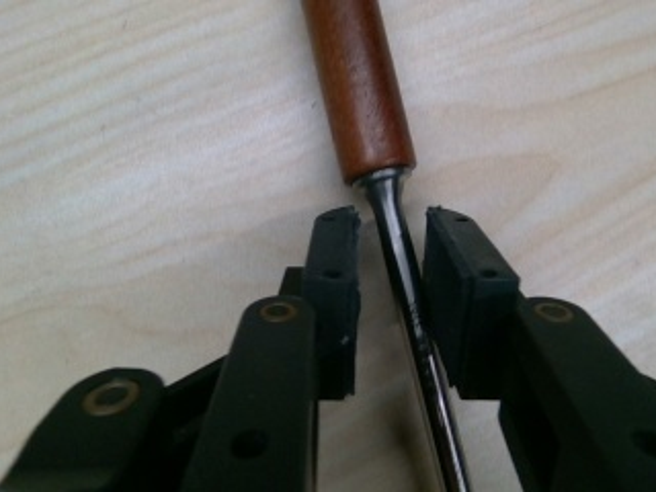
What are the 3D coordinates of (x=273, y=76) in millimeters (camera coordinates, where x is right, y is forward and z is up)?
(-14, 115, 43)

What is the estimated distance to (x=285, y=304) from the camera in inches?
2.89

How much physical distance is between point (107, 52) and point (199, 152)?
35 millimetres

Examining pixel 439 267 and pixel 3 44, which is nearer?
pixel 439 267

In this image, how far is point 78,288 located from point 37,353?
0.73 inches

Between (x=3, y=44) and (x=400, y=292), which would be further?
(x=3, y=44)

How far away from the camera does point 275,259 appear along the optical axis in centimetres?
11.3

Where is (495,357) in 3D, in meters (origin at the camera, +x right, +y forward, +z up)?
(0.029, 0.076, -0.020)

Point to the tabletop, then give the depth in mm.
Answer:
(78, 152), 116 mm

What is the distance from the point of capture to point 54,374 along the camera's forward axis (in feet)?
0.37

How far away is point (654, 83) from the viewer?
11.1cm

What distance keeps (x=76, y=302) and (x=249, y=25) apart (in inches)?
3.24

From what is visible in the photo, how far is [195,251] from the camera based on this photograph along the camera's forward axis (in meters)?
0.11

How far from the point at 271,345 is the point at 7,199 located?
0.09 metres

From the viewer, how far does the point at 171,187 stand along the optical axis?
4.52 inches

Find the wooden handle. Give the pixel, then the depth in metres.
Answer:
[357,87], 0.092 metres

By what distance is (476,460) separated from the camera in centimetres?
10.7

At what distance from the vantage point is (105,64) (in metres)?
0.12
